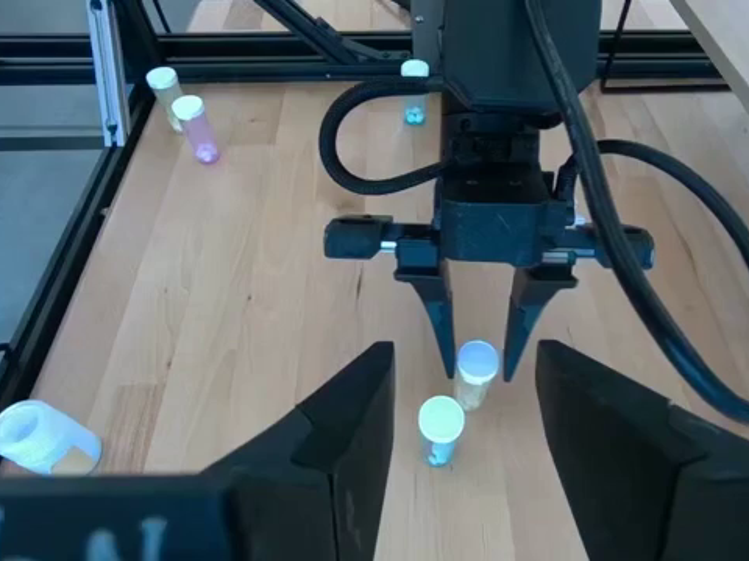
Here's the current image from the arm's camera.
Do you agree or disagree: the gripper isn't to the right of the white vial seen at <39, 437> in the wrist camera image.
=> disagree
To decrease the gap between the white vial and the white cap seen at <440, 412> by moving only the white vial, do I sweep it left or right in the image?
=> right
